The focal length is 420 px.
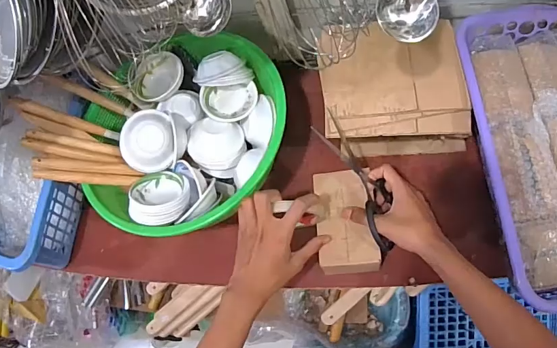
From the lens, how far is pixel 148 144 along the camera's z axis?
0.573 m

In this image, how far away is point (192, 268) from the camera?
0.663 m

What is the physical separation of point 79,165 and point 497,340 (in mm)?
604

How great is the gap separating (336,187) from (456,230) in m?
0.208

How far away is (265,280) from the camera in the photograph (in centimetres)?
48.6

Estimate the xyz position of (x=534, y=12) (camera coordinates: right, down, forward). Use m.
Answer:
(0.432, -0.268, 0.569)

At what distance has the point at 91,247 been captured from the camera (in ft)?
2.346

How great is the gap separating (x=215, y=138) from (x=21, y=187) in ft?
1.462

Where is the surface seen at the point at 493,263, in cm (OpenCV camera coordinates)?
(32.5, 14.0, 56.7)

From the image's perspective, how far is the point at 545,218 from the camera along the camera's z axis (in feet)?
1.531

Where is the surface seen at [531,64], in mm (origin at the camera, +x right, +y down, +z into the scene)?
(399, -168, 556)

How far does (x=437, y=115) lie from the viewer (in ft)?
1.771

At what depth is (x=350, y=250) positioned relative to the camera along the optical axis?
0.537m

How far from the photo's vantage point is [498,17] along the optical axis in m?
0.585

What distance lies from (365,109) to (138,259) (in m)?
0.448

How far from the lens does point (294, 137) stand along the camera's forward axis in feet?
2.353
